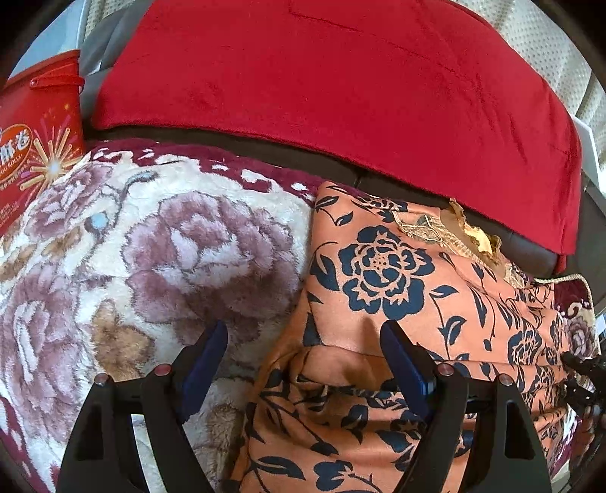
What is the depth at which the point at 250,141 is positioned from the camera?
0.30 metres

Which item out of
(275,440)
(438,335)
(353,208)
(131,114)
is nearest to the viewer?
(275,440)

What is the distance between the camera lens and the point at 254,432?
0.10m

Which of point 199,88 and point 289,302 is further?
point 199,88

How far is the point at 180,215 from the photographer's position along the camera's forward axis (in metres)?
0.18

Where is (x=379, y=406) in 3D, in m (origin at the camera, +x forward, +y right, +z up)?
(0.124, 0.051, -0.096)

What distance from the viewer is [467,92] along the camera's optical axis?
26.1cm

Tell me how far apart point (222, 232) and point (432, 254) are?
0.599 feet

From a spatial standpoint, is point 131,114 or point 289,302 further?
point 131,114

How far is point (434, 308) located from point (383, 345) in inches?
2.75

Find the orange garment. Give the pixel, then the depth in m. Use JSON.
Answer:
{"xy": [397, 288], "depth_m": 0.155}

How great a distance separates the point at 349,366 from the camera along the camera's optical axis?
0.12 metres

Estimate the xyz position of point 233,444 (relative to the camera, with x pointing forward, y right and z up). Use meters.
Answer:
(0.100, -0.040, -0.107)

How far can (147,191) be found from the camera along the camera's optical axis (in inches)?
7.22

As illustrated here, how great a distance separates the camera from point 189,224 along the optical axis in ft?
0.58

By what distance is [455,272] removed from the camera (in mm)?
174

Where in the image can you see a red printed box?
(34, 151)

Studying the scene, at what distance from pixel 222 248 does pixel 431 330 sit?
0.554 feet

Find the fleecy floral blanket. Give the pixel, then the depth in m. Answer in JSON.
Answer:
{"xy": [151, 246], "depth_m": 0.151}

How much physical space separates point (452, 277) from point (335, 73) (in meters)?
0.33

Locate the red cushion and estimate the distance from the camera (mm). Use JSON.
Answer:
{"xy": [341, 87], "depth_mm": 277}
